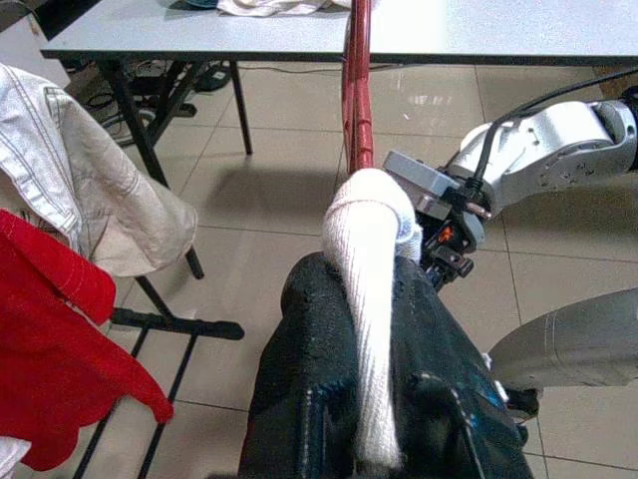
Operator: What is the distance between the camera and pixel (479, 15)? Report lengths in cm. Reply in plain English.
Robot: Looking through the camera, pixel (479, 15) is about 65.7 cm away.
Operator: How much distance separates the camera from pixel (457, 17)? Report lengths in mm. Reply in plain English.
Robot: Pixel (457, 17) sits 656 mm from the camera.
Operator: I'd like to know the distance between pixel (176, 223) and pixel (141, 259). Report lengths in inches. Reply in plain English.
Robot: Measured point to point, pixel (176, 223) and pixel (141, 259) are 3.8 in apart.
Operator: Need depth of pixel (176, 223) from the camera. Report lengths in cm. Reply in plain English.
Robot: From the lens, pixel (176, 223) is about 76.2 cm away.
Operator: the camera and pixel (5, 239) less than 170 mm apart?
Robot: No.
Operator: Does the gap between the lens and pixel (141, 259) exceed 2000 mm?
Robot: No.
